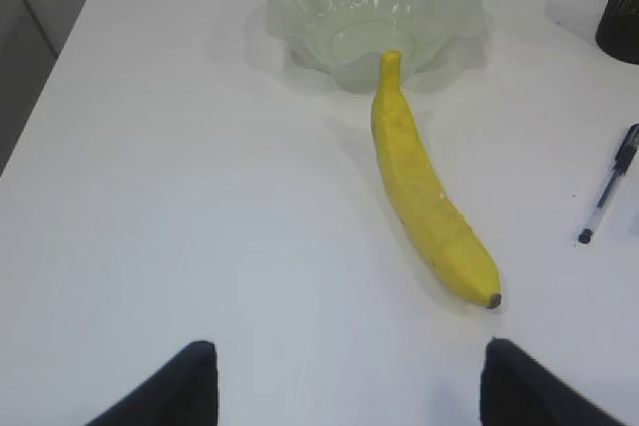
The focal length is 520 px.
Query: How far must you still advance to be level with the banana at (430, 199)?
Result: Something like 0.27 m.
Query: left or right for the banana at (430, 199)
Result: It's right for the banana at (430, 199).
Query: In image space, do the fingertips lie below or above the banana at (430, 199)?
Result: In the photo, the fingertips are below the banana at (430, 199).
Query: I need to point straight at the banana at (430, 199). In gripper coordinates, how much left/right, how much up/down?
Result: It's 0.06 m to the right and 0.04 m down in the gripper's frame.
